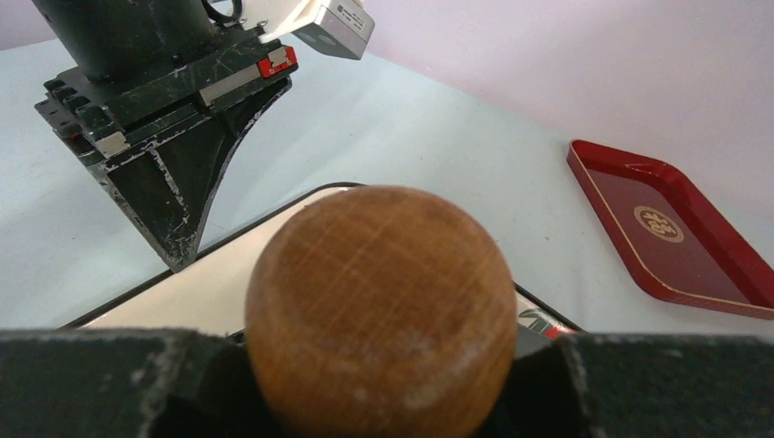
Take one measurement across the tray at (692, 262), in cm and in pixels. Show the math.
Physical size ≈ 24.8 cm
Edge pixels: (578, 139), (740, 314)
Apparent size = √((740 - 578)² + (314 - 139)²) = 238 px
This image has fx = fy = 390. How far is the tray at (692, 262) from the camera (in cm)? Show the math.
Distance from the camera = focal length · physical size / apparent size = 390 · 24.8 / 238 = 40.6 cm
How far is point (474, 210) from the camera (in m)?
0.365
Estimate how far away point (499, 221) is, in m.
0.362
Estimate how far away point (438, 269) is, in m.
0.061
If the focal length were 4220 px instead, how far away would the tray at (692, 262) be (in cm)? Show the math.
Distance from the camera = focal length · physical size / apparent size = 4220 · 24.8 / 238 = 439.7 cm
